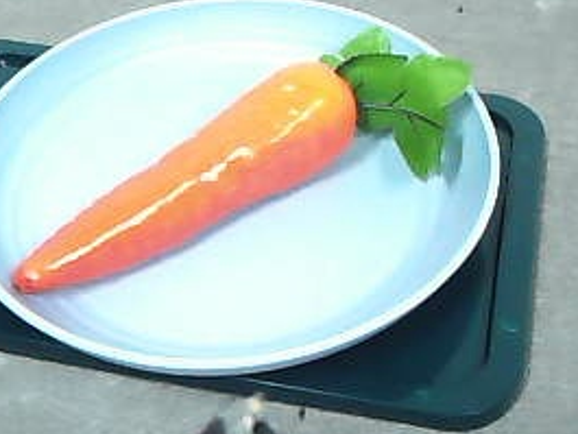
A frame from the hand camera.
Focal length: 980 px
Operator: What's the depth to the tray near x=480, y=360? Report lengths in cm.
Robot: 32.0
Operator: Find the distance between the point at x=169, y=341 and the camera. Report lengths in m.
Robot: 0.322
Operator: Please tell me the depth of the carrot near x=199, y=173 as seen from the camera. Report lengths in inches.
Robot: 13.4
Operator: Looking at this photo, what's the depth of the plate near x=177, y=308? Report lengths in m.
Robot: 0.333
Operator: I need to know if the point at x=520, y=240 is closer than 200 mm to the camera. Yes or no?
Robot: no
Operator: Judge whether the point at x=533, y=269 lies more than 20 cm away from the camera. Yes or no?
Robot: yes
